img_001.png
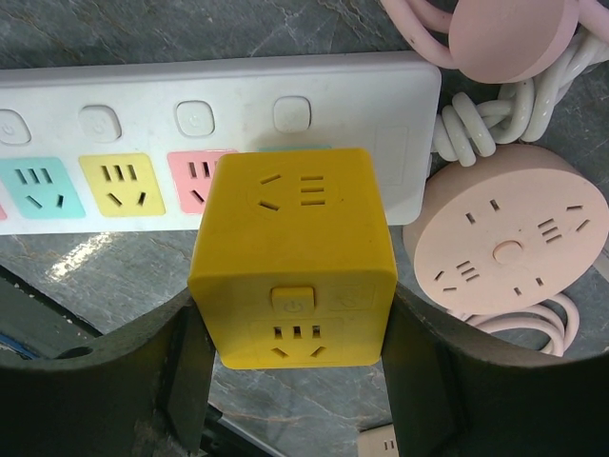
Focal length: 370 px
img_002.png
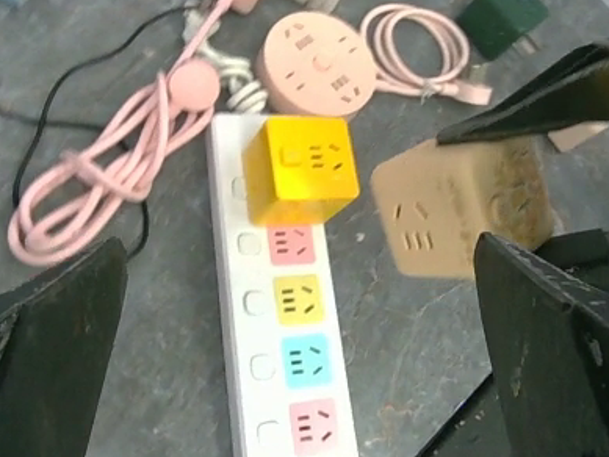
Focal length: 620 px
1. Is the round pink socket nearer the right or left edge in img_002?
left
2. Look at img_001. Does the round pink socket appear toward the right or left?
right
